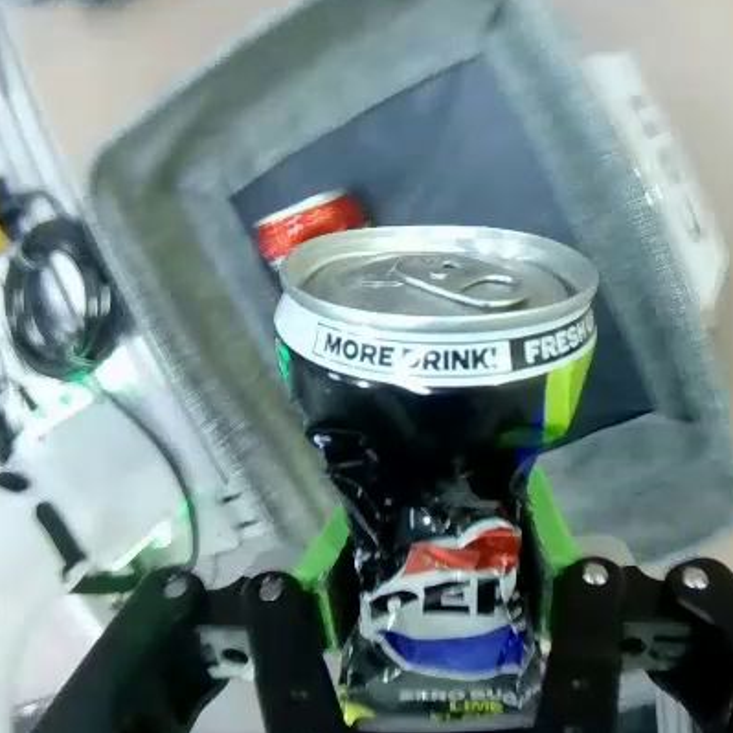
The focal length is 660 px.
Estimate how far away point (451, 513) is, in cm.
11.2
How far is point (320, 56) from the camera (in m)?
0.308
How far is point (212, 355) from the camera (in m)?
0.324
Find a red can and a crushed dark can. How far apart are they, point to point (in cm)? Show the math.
Red can: at (331, 210), depth: about 30.6 cm
Crushed dark can: at (438, 346), depth: about 10.5 cm
Difference across the image: about 7.3 cm
Depth difference = 30.6 - 10.5 = 20.1 cm
Straight-line distance = sqrt(difference across the image^2 + depth difference^2) = sqrt(7.3^2 + 20.1^2) = 21.4 cm
